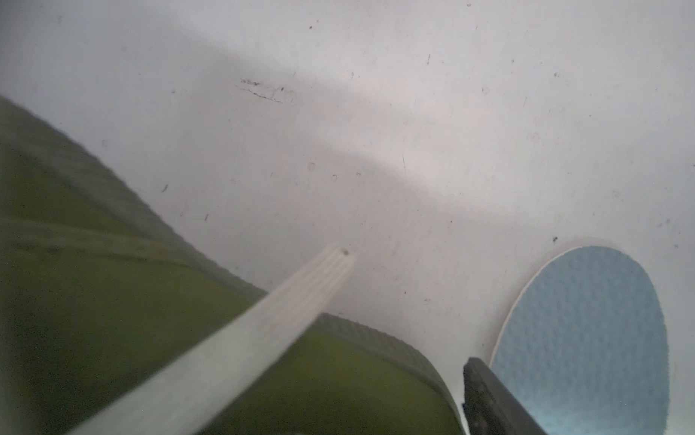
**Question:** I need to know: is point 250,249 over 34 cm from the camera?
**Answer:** No

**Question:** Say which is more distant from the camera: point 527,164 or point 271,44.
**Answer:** Point 271,44

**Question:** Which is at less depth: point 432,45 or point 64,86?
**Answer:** Point 432,45

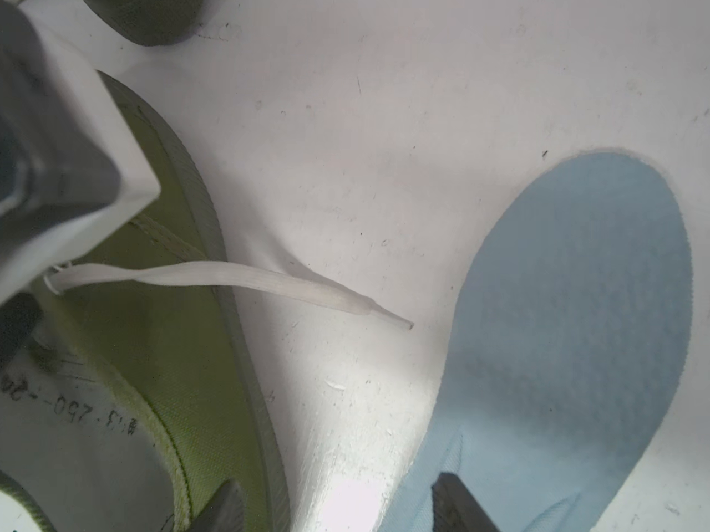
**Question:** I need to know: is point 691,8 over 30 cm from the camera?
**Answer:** No

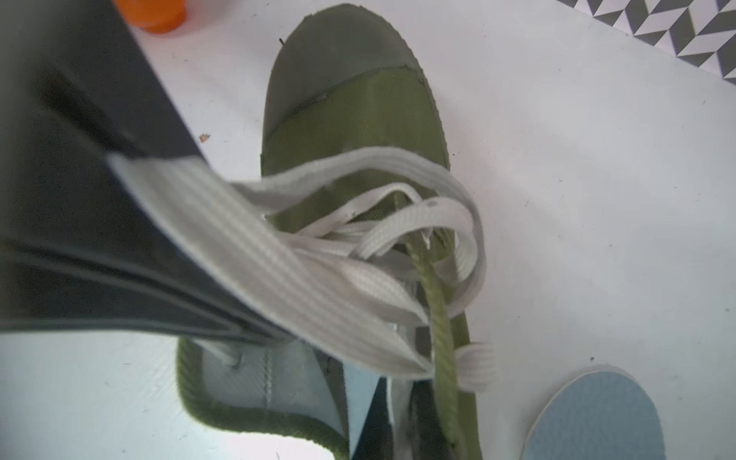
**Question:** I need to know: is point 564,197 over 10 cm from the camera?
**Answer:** Yes

